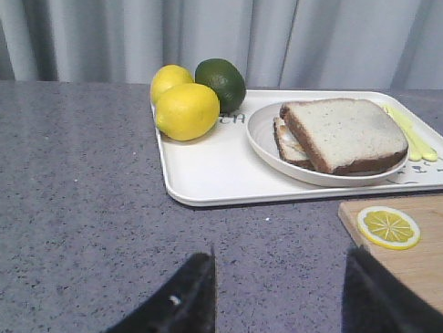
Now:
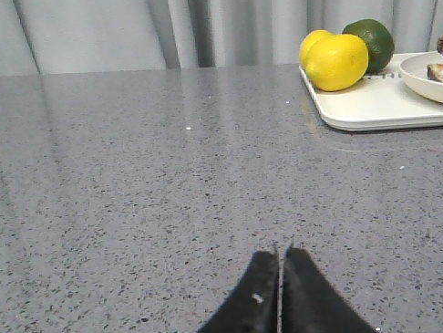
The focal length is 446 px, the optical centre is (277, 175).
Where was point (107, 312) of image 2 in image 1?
out of view
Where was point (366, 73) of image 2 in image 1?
[219, 113]
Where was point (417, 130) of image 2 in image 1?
[255, 206]
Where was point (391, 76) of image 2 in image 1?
[242, 119]
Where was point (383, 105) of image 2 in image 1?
[228, 166]
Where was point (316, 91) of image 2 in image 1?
[165, 142]
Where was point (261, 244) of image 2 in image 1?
out of view
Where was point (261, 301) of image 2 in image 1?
on the gripper
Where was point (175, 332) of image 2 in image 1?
out of view
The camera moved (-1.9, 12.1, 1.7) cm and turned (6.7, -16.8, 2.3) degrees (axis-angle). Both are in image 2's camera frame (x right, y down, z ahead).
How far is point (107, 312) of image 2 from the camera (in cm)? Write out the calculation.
Same point in image 1: out of view, so can't triangulate
Depth by eye ≈ 21.6 cm
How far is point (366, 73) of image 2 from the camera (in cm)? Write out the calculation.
Same point in image 1: (219, 113)
Lens distortion: small
Without the rotation = (219, 113) rotated by (-6.7, 16.8, -2.3) degrees = (349, 165)
Shift in y = 165 - 73 = 92 px
Pixels from centre = 165 - 175 = -10 px
Depth = (focal length × move down - pixels from centre × move ahead) / shift = (446 × 12.1 - (-10) × 1.7) / 92 = (5396.6 - (-17)) / 92 = 5413.6 / 92 = 58.8 cm
